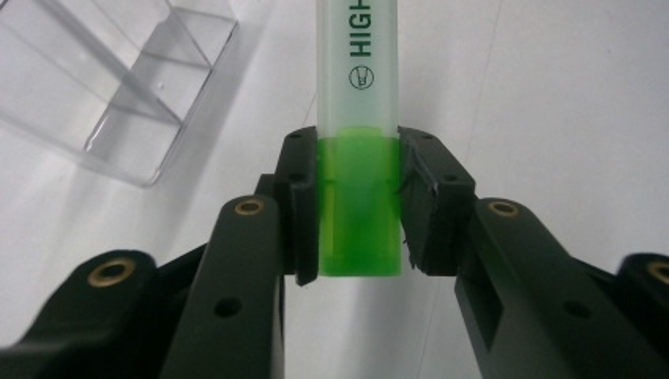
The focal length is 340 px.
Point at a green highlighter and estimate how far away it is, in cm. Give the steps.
Location: (358, 142)
Opposite edges: (319, 138), (396, 137)
Apparent size = √((396 - 319)² + (138 - 137)²) = 77 px
Physical size ≈ 2.1 cm
Distance from the camera = focal length × physical size / apparent size = 340 × 2.1 / 77 = 9.3 cm
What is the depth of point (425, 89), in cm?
19.7
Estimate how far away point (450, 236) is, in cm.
8.4
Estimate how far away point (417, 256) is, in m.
0.088
